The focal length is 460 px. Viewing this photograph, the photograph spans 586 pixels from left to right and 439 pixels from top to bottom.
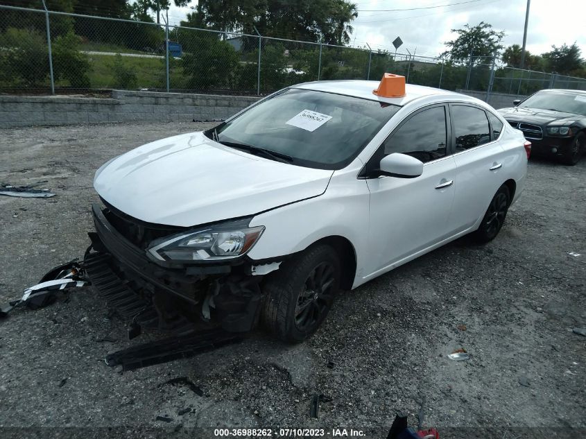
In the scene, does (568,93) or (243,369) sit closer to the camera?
(243,369)

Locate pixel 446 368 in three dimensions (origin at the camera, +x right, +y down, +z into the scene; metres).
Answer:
(1.05, 1.02, 3.13)

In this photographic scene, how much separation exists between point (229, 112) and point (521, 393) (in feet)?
38.3

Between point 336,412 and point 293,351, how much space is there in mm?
585

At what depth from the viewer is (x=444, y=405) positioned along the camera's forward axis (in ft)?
9.13

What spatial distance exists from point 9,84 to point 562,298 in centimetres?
1118

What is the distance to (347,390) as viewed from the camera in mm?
2822

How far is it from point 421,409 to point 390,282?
1.65m

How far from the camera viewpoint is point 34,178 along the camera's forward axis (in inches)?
249

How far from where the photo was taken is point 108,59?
11.4 meters

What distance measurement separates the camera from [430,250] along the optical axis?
4.26 m

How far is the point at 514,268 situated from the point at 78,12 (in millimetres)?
25257

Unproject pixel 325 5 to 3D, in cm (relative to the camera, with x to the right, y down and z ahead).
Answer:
(266, -1746, 3741)

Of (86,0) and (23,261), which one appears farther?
(86,0)

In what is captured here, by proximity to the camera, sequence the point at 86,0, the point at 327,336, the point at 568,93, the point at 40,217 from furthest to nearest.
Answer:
the point at 86,0 > the point at 568,93 > the point at 40,217 > the point at 327,336

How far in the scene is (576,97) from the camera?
11492mm

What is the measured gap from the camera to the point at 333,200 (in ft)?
10.0

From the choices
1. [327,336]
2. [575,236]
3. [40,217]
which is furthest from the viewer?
[575,236]

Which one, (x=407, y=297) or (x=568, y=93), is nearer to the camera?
(x=407, y=297)

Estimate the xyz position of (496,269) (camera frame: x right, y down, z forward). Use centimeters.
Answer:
(213, 52, 480)

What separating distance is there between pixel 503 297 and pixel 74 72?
10.9 metres

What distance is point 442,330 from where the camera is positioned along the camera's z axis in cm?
360

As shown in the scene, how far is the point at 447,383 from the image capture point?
2.97 metres
